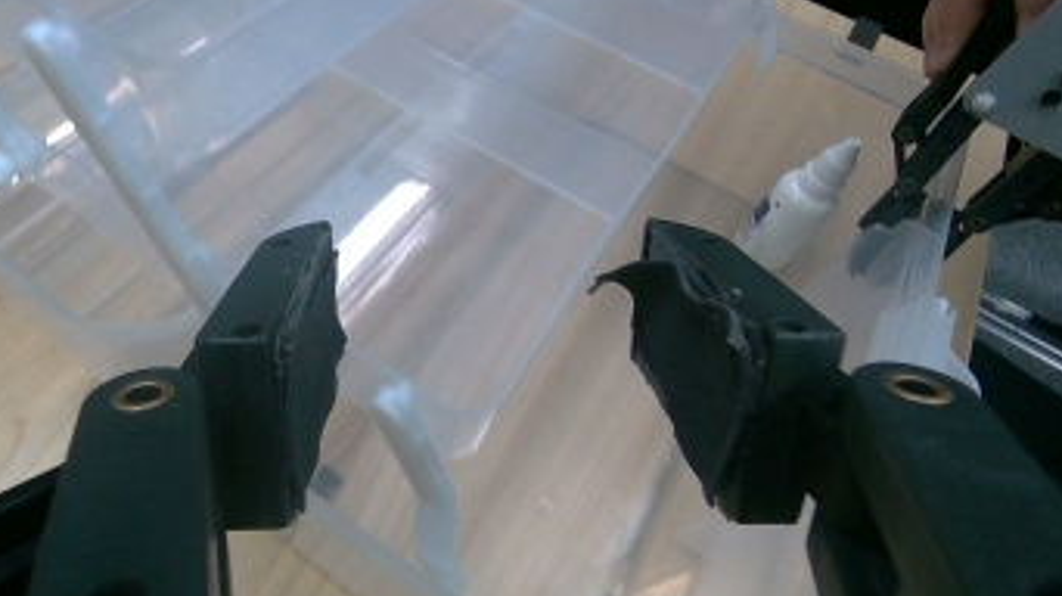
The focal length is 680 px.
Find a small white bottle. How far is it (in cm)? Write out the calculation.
Location: (802, 200)
Endpoints: (779, 176), (828, 219)
Size in pixels = sqrt((828 - 779)^2 + (219 - 176)^2) = 65 px
Physical size: about 3.1 cm
Depth = focal length * physical size / size in pixels = 680 * 3.1 / 65 = 32.4 cm
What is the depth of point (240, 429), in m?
0.079
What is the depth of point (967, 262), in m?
0.398
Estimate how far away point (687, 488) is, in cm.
29.5
